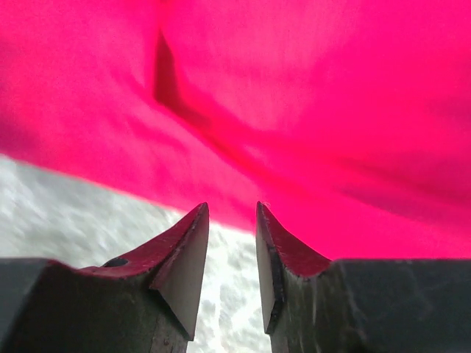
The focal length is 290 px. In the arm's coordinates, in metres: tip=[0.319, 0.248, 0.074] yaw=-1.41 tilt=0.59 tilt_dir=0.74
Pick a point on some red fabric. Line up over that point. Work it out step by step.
Red fabric: at (322, 109)
Going straight down, the gripper lands at: (263, 171)
Offset right in the image ~ 0.035 m
Offset up in the image ~ 0.044 m
Image right, in the arm's axes = (cos(yaw), sin(yaw)) = (cos(-1.41), sin(-1.41)) = (0.160, -0.987)
Image up, in the arm's axes = (-sin(yaw), cos(yaw)) = (0.987, 0.160)
Move = offset right * image right + offset up * image up = 0.035 * (0.160, -0.987) + 0.044 * (0.987, 0.160) = (0.049, -0.028) m
Target = tip + move = (0.319, 0.248) + (0.049, -0.028) = (0.368, 0.220) m
Distance to move = sqrt(0.049**2 + (-0.028)**2) = 0.056 m
Already lined up (within 0.02 m)? 0.056 >= 0.02, so no
